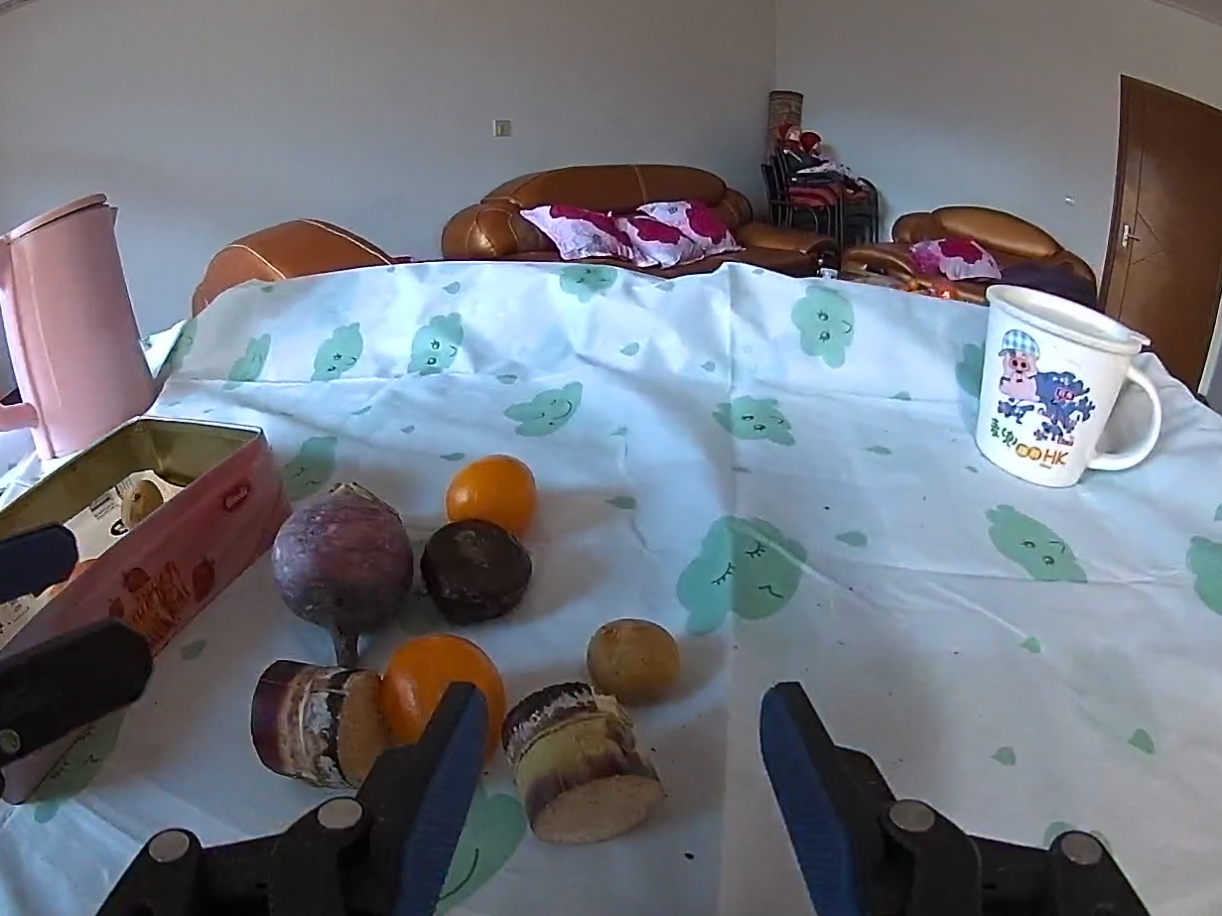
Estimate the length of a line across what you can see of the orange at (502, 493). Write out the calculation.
True size ≈ 3.5 cm
Endpoints: (452, 481), (536, 502)
Size in the image = √((536 - 452)² + (502 - 481)²) = 87 px
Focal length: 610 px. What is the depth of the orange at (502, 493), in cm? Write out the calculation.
Distance from the camera = focal length × true size / size in the image = 610 × 3.5 / 87 = 24.5 cm
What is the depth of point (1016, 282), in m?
2.60
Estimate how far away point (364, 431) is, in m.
0.34
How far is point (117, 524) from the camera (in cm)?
26.4
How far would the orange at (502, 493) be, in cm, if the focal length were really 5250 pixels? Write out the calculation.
Distance from the camera = focal length × true size / size in the image = 5250 × 3.5 / 87 = 211.2 cm
